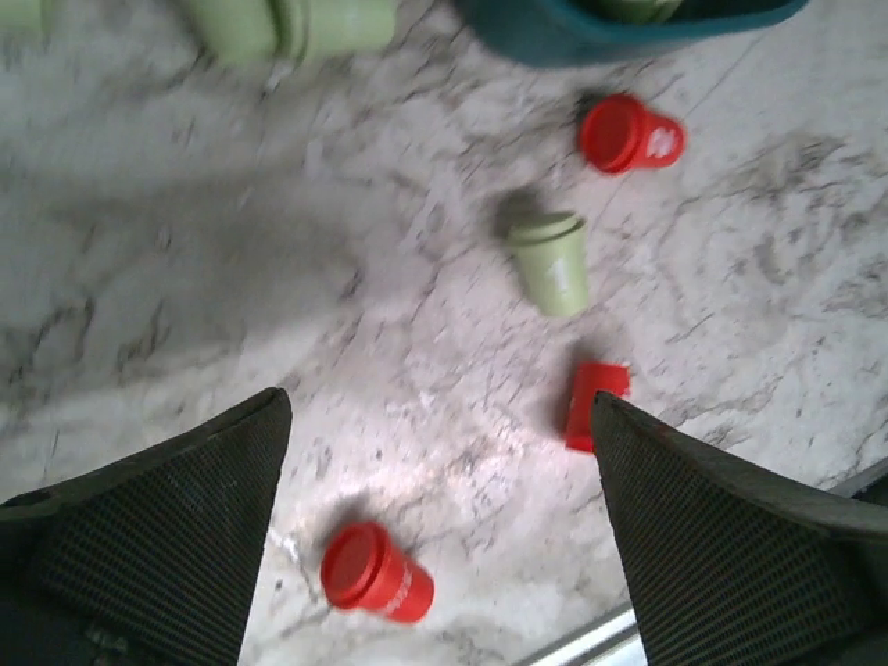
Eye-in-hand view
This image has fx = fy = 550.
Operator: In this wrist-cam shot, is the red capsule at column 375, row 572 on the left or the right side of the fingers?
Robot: Left.
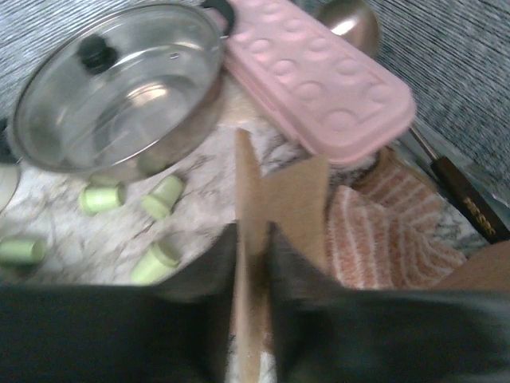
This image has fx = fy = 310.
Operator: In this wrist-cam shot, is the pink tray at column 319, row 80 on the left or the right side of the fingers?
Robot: Right.
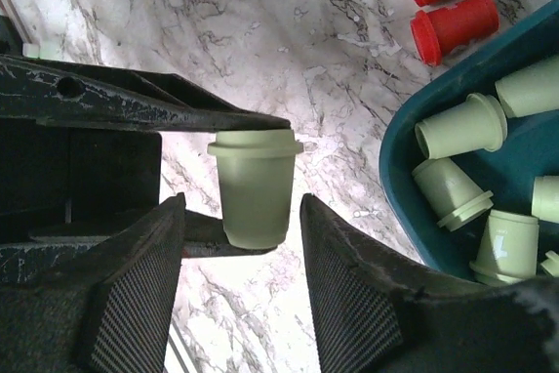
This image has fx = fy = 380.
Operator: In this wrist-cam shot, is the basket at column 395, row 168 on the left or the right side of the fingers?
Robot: Right.
